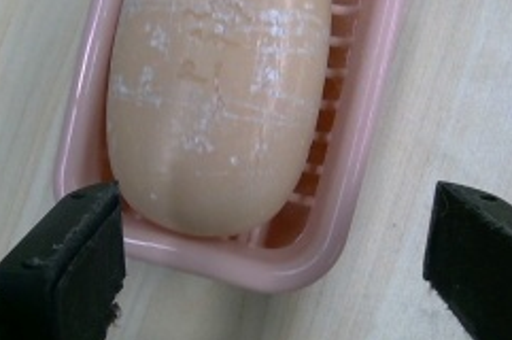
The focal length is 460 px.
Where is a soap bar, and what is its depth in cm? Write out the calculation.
Pixel: (222, 39)
Edge pixels: (108, 75), (322, 85)
Size in the image = sqrt((322 - 108)^2 + (85 - 75)^2) = 214 px
Actual size ≈ 5.6 cm
Distance = focal length * actual size / size in the image = 460 * 5.6 / 214 = 12.0 cm
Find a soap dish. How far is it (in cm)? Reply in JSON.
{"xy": [270, 260], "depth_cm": 12.8}
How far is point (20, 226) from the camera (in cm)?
16.7
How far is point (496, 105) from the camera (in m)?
0.15
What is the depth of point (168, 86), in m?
0.12
